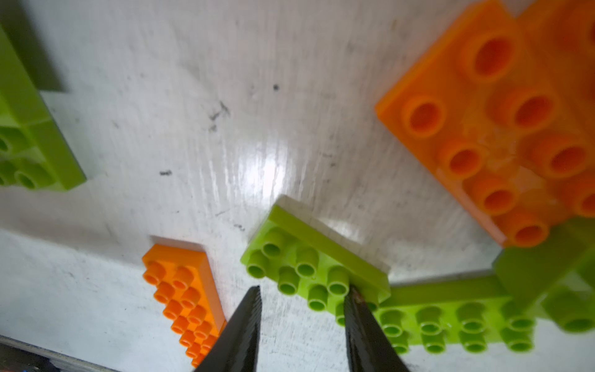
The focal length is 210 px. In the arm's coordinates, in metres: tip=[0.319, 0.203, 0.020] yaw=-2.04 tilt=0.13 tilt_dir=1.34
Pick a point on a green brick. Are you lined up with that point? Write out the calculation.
Green brick: at (309, 273)
Where the gripper would land: (301, 290)
Error right in the image ≈ 0.003 m
Error up in the image ≈ 0.015 m
Image right, in the arm's axes = (cos(yaw), sin(yaw)) = (cos(-2.04), sin(-2.04)) = (-0.452, -0.892)
Image up, in the arm's axes = (-sin(yaw), cos(yaw)) = (0.892, -0.452)
Move = error right × image right + error up × image up = 0.003 × (-0.452, -0.892) + 0.015 × (0.892, -0.452) = (0.012, -0.009) m
Goal = tip + move = (0.319, 0.203) + (0.012, -0.009) = (0.331, 0.194) m
Length of the move = √(0.012² + (-0.009)²) = 0.015 m
Lined up (within 0.02 m)? 0.015 < 0.02, so yes
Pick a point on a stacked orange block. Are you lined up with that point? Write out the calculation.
Stacked orange block: at (502, 129)
Where the gripper would land: (301, 290)
Error right in the image ≈ 0.054 m
Error up in the image ≈ 0.075 m
Image right, in the arm's axes = (cos(yaw), sin(yaw)) = (cos(-2.04), sin(-2.04)) = (-0.452, -0.892)
Image up, in the arm's axes = (-sin(yaw), cos(yaw)) = (0.892, -0.452)
Move = error right × image right + error up × image up = 0.054 × (-0.452, -0.892) + 0.075 × (0.892, -0.452) = (0.042, -0.082) m
Goal = tip + move = (0.319, 0.203) + (0.042, -0.082) = (0.361, 0.121) m
Length of the move = √(0.042² + (-0.082)²) = 0.092 m
Lined up (within 0.02 m)? 0.092 ≥ 0.02, so no
